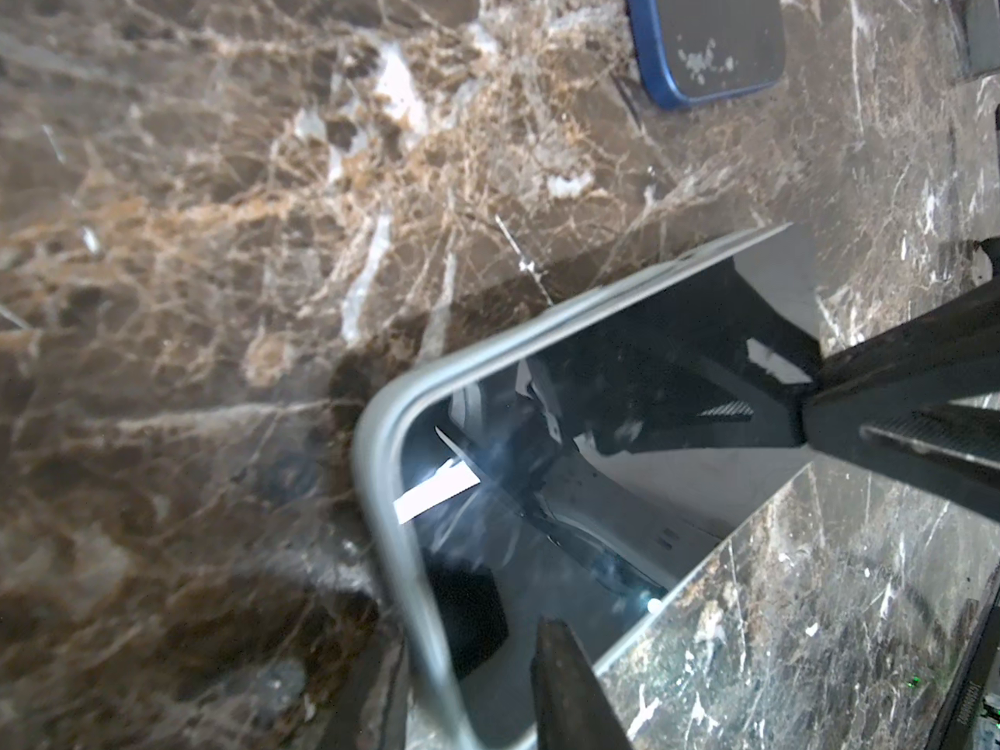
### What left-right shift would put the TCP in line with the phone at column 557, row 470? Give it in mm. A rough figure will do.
Right 19 mm

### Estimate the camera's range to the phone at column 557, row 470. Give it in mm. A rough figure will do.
106 mm

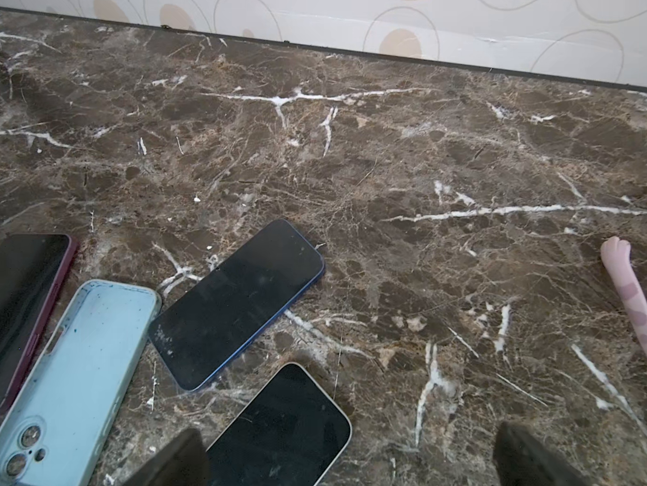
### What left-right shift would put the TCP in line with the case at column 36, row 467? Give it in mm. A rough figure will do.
Left 226 mm

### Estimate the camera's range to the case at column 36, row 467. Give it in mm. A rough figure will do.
228 mm

